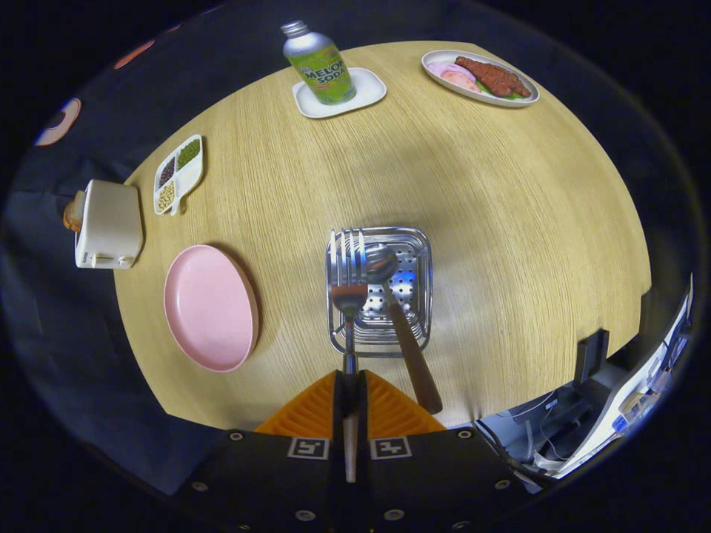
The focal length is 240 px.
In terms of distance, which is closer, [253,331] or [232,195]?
[253,331]

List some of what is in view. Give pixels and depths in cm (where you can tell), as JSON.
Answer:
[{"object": "wire cutlery holder", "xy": [418, 256]}, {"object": "metal fork", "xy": [349, 275]}, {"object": "spoon", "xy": [399, 310]}, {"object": "soda bottle", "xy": [318, 62]}, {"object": "white toaster", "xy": [108, 223]}, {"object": "pink plate", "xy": [209, 306], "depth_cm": 32.2}]

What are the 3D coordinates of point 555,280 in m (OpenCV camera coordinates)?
(0.247, 0.016, 0.223)

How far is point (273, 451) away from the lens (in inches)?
2.06

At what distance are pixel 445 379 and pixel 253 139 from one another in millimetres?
496

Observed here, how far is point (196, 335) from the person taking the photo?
12.82 inches

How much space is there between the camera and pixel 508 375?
22.8 centimetres

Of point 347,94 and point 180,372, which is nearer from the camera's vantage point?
point 347,94

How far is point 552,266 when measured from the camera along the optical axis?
0.23 meters

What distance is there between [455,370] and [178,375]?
0.50 m

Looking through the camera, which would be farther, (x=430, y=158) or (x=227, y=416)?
(x=227, y=416)

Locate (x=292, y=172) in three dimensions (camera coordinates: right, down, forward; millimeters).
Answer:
(-86, -150, 307)

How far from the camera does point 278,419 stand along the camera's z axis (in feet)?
0.26

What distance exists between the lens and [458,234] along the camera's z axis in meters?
0.26

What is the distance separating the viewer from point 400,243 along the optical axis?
0.25m

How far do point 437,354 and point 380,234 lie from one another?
0.17 metres

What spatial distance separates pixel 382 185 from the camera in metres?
0.28

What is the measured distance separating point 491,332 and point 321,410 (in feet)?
0.75
